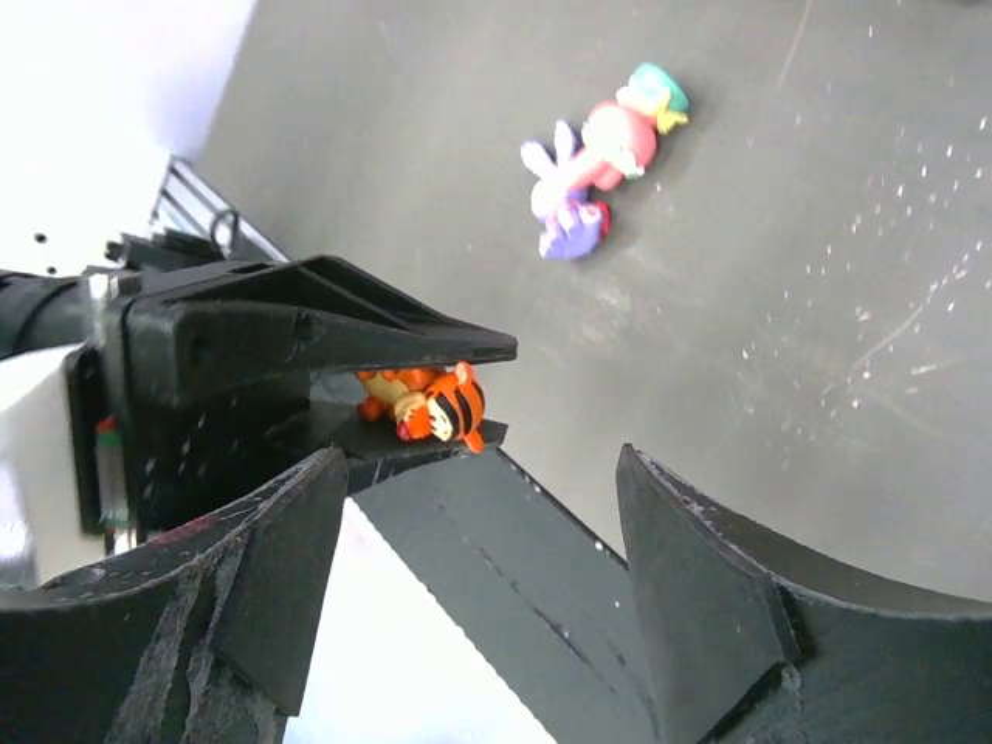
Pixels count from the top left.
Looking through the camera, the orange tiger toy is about 0.198 m away.
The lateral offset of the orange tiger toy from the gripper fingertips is 0.018 m to the left.
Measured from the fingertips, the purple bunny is 0.232 m away.
